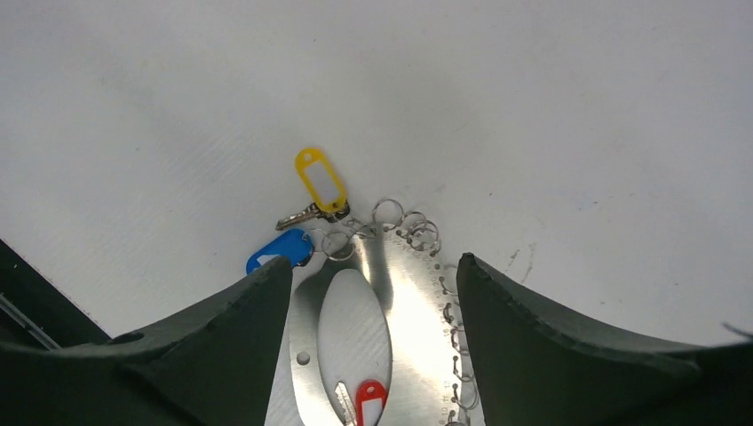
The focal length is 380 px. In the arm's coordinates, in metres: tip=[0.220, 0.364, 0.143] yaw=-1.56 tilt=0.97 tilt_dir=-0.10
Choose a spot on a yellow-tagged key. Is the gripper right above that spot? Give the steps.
Yellow-tagged key: at (325, 186)
Spot straight below the gripper: (349, 255)
Gap right in the image ≈ -0.017 m
Gap up in the image ≈ 0.048 m
Image right, in the arm's axes = (cos(yaw), sin(yaw)) = (cos(-1.56), sin(-1.56)) = (0.011, -1.000)
Image up, in the arm's axes = (-sin(yaw), cos(yaw)) = (1.000, 0.011)
Move = gap right × image right + gap up × image up = -0.017 × (0.011, -1.000) + 0.048 × (1.000, 0.011) = (0.048, 0.018) m
Target = tip + move = (0.220, 0.364) + (0.048, 0.018) = (0.268, 0.382) m
Length of the move = √(0.048² + 0.018²) = 0.051 m
Lined up (within 0.02 m)? 0.051 ≥ 0.02, so no
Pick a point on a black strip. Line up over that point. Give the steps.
Black strip: at (29, 292)
Spot straight below the gripper: (349, 255)
Gap right in the image ≈ -0.204 m
Gap up in the image ≈ -0.022 m
Image right, in the arm's axes = (cos(yaw), sin(yaw)) = (cos(-1.56), sin(-1.56)) = (0.011, -1.000)
Image up, in the arm's axes = (-sin(yaw), cos(yaw)) = (1.000, 0.011)
Move = gap right × image right + gap up × image up = -0.204 × (0.011, -1.000) + (-0.022) × (1.000, 0.011) = (-0.024, 0.204) m
Target = tip + move = (0.220, 0.364) + (-0.024, 0.204) = (0.196, 0.568) m
Length of the move = √((-0.024)² + 0.204²) = 0.205 m
Lined up to begin with (within 0.02 m)? 0.205 ≥ 0.02, so no
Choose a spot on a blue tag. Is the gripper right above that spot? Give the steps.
Blue tag: at (291, 246)
Spot straight below the gripper: (349, 255)
Gap right in the image ≈ -0.041 m
Gap up in the image ≈ 0.006 m
Image right, in the arm's axes = (cos(yaw), sin(yaw)) = (cos(-1.56), sin(-1.56)) = (0.011, -1.000)
Image up, in the arm's axes = (-sin(yaw), cos(yaw)) = (1.000, 0.011)
Move = gap right × image right + gap up × image up = -0.041 × (0.011, -1.000) + 0.006 × (1.000, 0.011) = (0.006, 0.041) m
Target = tip + move = (0.220, 0.364) + (0.006, 0.041) = (0.226, 0.405) m
Length of the move = √(0.006² + 0.041²) = 0.041 m
Lined up (within 0.02 m)? 0.041 ≥ 0.02, so no
